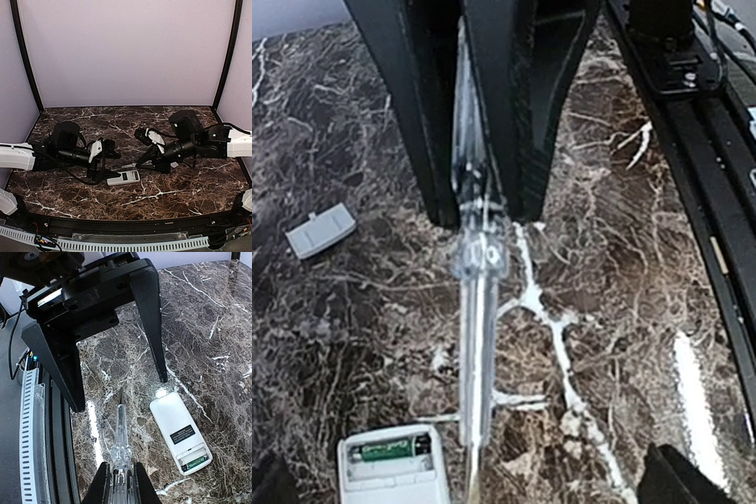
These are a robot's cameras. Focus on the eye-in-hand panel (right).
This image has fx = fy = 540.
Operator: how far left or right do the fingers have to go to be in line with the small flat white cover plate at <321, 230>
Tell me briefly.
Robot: About 103 mm left.
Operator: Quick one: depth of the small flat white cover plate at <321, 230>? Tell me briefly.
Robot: It's 386 mm away.
